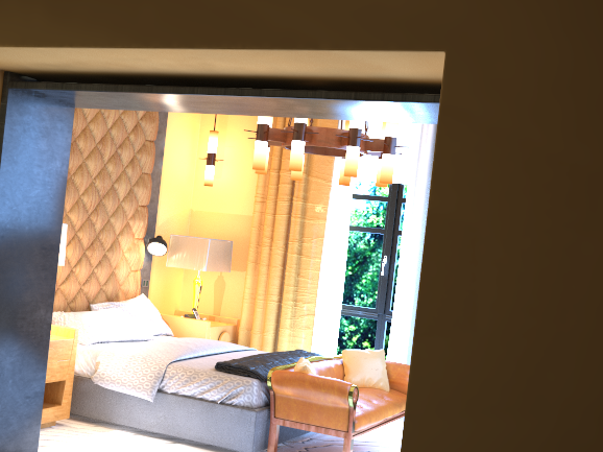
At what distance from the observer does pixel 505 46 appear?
325cm

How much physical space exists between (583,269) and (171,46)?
71.9 inches

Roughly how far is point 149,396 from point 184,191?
313cm

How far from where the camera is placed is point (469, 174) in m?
3.27

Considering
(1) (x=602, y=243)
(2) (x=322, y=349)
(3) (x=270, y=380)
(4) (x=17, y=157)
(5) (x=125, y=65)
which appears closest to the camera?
(1) (x=602, y=243)

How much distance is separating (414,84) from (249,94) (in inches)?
29.7

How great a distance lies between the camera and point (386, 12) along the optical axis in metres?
3.43

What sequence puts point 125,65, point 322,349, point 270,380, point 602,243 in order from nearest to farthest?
point 602,243, point 125,65, point 270,380, point 322,349

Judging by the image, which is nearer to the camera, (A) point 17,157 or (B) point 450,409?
(B) point 450,409

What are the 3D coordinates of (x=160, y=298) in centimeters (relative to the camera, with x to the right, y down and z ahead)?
(-136, 69, 879)

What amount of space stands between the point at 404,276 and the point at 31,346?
12.9 feet

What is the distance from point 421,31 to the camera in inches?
133

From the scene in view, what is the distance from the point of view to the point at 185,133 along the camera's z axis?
8.95 metres

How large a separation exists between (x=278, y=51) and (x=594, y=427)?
1783 millimetres

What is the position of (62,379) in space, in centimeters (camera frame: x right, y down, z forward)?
(-167, 107, 633)

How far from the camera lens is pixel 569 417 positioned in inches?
122

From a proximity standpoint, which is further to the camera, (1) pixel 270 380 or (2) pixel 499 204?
(1) pixel 270 380

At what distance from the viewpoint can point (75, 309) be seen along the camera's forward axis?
24.3 feet

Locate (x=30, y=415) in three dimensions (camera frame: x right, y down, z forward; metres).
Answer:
(-1.55, 1.09, 5.19)

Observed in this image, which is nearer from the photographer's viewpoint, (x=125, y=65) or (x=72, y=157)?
(x=125, y=65)

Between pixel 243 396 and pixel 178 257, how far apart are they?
8.28 ft

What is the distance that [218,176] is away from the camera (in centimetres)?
908

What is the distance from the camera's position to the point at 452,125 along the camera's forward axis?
10.8 feet
